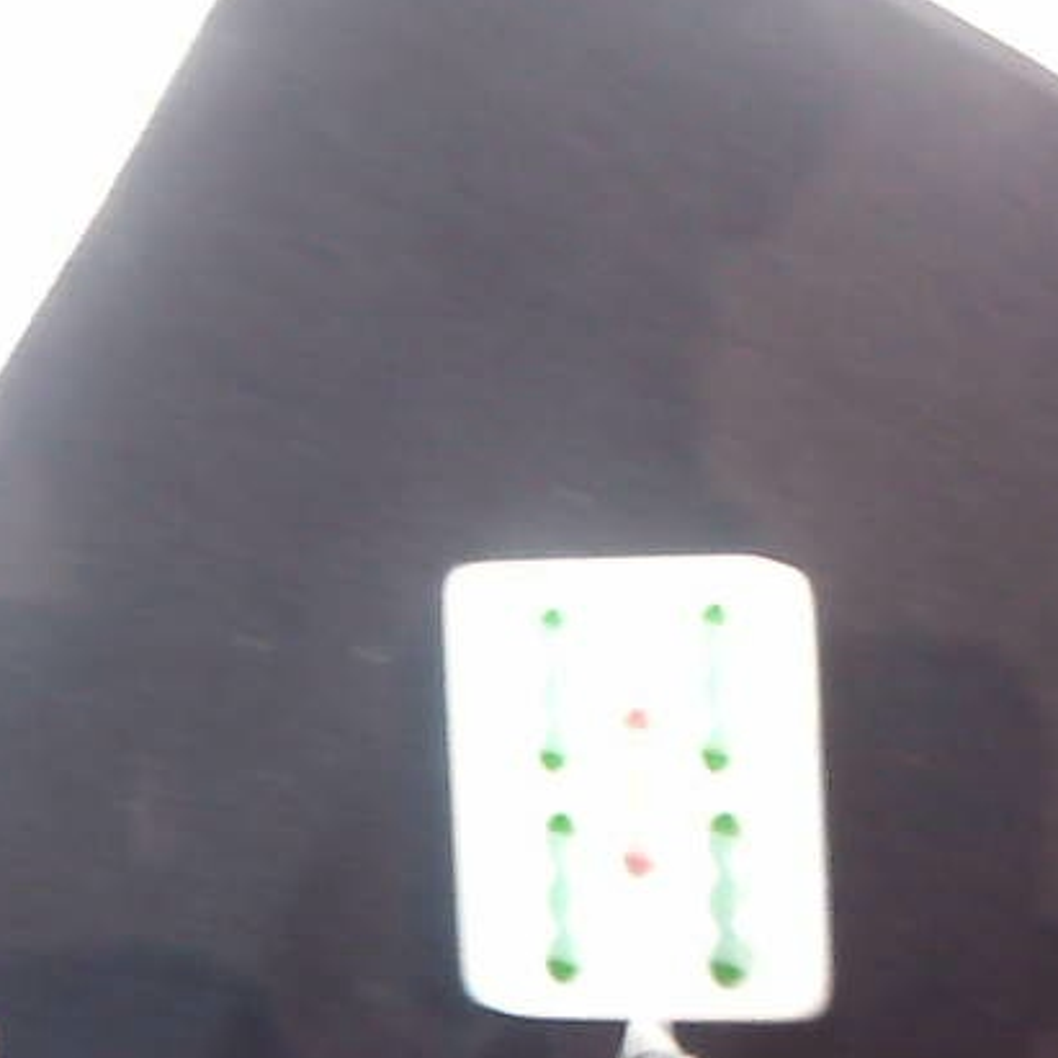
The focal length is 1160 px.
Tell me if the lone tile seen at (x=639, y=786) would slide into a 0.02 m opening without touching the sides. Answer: No.
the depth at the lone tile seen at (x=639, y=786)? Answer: 0.116 m.
